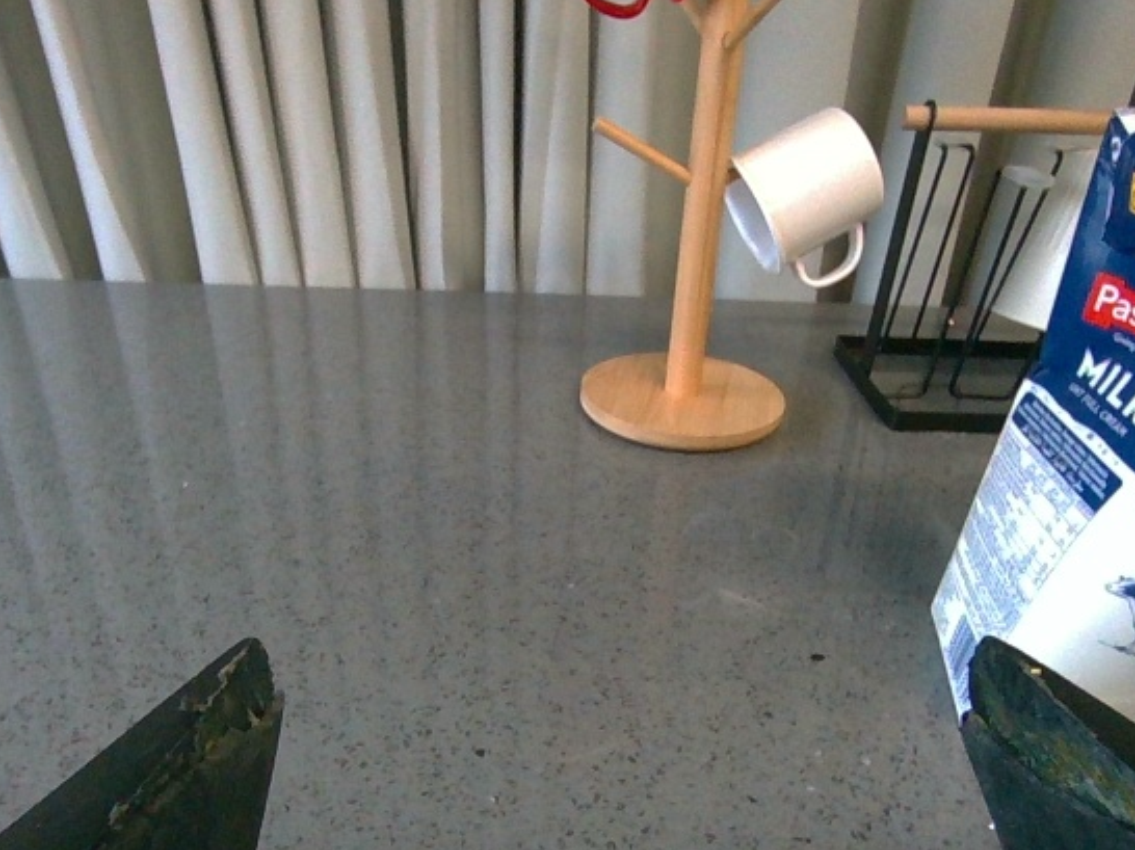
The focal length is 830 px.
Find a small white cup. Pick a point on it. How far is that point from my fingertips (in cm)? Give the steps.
Where the fingertips would meet: pixel (605, 651), depth ~ 10.2 cm
Small white cup: pixel (807, 188), depth ~ 44.0 cm
Forward = object depth - fingertip depth = 44.0 - 10.2 = 33.8 cm
Right of the fingertips ~ 13.8 cm
Down from the fingertips ~ -17.5 cm
Straight-line distance = sqrt(forward**2 + right**2 + down**2) = sqrt(33.8**2 + 13.8**2 + (-17.5)**2) = 40.5 cm
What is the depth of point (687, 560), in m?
0.389
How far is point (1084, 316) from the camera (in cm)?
26.8
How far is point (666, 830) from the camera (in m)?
0.258
